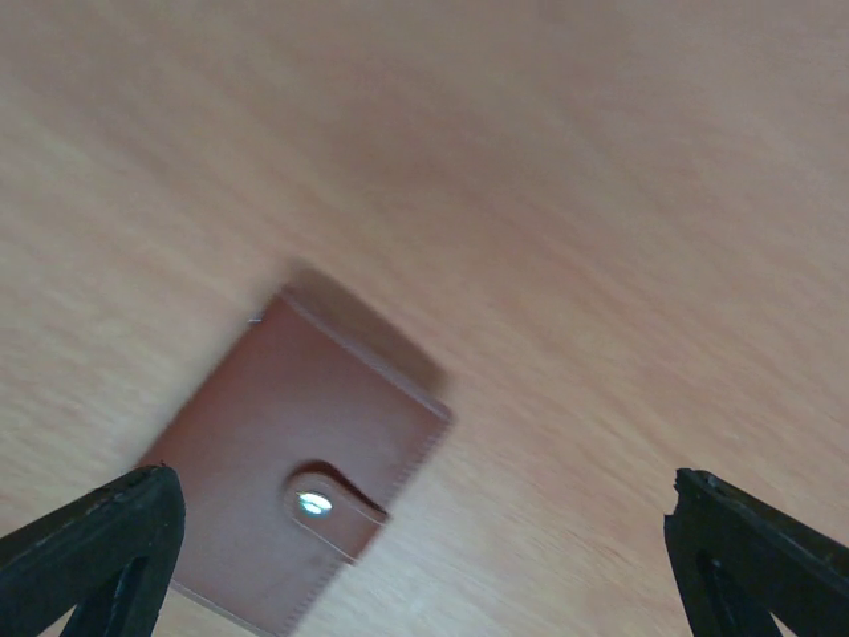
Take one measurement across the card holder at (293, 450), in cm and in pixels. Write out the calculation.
Actual span ≈ 10.1 cm
Edge pixels: (183, 591), (374, 355)
Span in pixels = √((374 − 183)² + (591 − 355)²) = 304 px
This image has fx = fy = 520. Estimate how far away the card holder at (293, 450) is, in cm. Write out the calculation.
Depth = focal length × actual span / span in pixels = 520 × 10.1 / 304 = 17.3 cm
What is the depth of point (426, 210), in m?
0.191
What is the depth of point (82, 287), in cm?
17.6
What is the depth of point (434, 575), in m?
0.207
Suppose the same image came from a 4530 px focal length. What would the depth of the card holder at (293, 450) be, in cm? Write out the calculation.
Depth = focal length × actual span / span in pixels = 4530 × 10.1 / 304 = 150.5 cm
